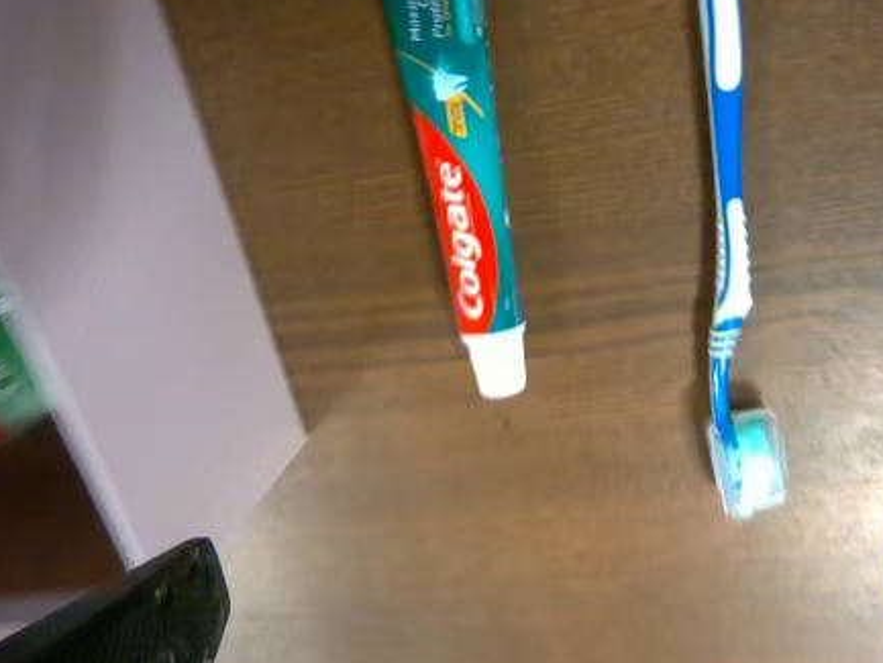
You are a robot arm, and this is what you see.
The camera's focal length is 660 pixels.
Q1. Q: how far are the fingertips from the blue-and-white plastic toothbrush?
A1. 149 mm

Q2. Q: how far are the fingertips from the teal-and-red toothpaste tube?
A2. 132 mm

